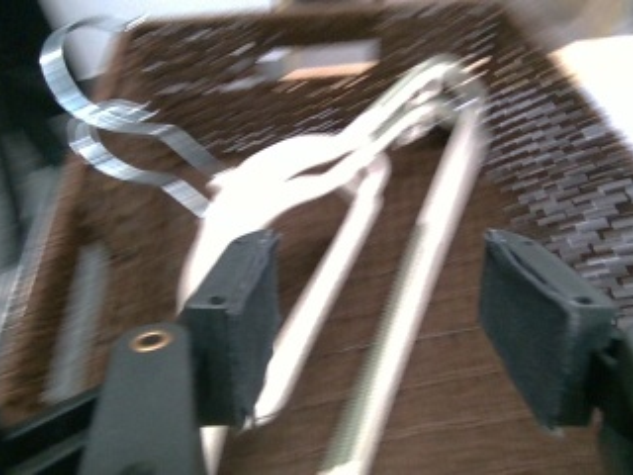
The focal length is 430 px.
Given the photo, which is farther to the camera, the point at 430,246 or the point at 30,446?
the point at 430,246

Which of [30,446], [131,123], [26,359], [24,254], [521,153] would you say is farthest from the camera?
[24,254]

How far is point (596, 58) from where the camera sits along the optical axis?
0.472 metres

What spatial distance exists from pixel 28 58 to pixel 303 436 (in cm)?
121.5

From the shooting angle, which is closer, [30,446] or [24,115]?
[30,446]

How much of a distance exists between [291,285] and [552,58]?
0.210 metres

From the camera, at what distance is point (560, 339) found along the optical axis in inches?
2.78

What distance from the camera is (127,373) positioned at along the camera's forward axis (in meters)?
0.064

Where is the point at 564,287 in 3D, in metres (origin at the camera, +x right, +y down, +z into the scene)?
(0.044, 0.009, 0.074)

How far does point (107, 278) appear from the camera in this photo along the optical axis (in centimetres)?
21.7

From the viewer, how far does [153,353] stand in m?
0.068

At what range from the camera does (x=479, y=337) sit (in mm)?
259

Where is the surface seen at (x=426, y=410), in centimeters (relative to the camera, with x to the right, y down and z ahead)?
(6.2, 9.7, 23.7)

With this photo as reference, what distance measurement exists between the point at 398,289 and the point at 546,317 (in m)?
0.210

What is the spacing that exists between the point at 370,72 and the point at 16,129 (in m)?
1.117

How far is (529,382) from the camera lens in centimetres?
8.1

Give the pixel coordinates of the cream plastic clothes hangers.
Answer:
[374,196]

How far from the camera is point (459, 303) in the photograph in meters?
0.273
